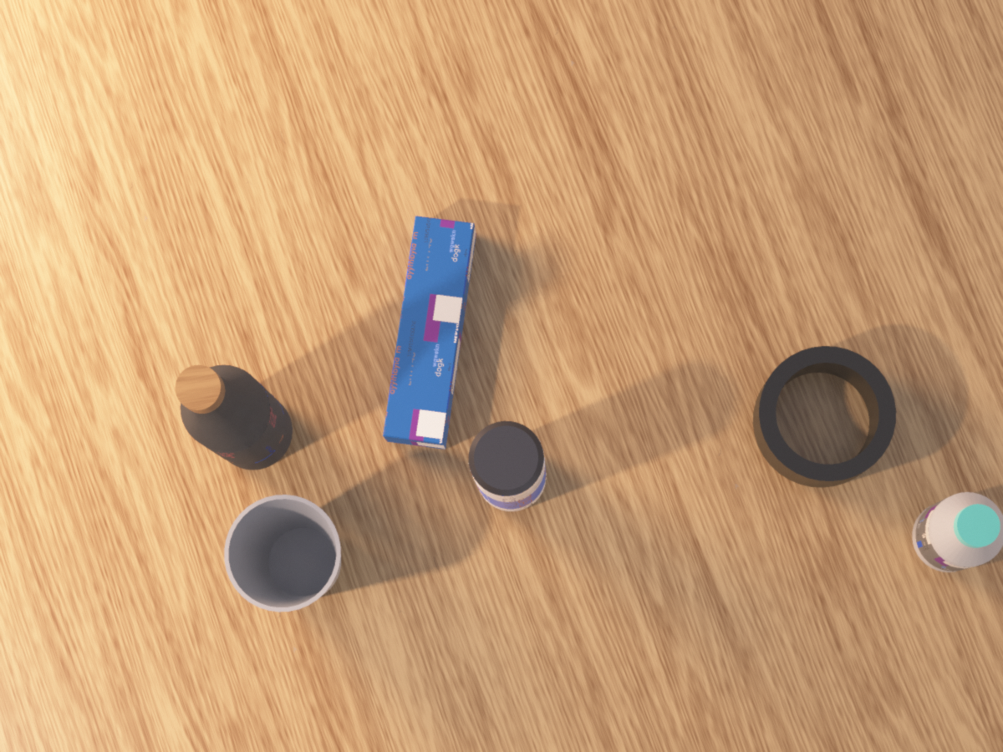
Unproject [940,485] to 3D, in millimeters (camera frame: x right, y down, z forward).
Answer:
(333, 83, 1486)

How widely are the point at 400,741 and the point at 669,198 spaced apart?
465 mm

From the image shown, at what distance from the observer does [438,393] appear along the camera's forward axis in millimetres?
1472

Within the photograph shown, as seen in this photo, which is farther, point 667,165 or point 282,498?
point 667,165

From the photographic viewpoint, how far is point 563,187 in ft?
5.023

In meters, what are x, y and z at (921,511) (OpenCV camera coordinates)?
(0.318, 0.103, 1.483)

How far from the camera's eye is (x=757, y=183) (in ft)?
5.008

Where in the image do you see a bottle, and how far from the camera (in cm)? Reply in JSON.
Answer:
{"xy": [233, 415], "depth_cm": 133.7}

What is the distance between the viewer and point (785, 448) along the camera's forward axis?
1446 mm

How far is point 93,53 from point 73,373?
0.848 ft

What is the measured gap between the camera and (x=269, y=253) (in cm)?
153.1

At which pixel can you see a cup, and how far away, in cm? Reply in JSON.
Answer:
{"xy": [282, 553], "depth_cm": 149.1}

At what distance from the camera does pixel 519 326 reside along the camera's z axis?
1.515 m

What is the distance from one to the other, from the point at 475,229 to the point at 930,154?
1.181 ft

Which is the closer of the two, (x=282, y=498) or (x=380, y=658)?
(x=282, y=498)

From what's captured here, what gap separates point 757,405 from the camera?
146.5cm

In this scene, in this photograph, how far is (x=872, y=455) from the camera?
1443 mm

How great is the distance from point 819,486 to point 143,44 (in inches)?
25.03
